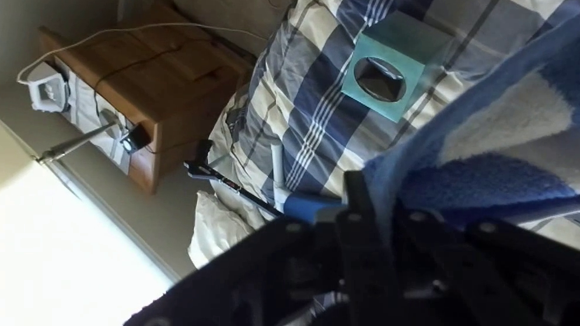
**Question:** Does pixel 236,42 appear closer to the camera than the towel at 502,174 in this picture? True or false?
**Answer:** False

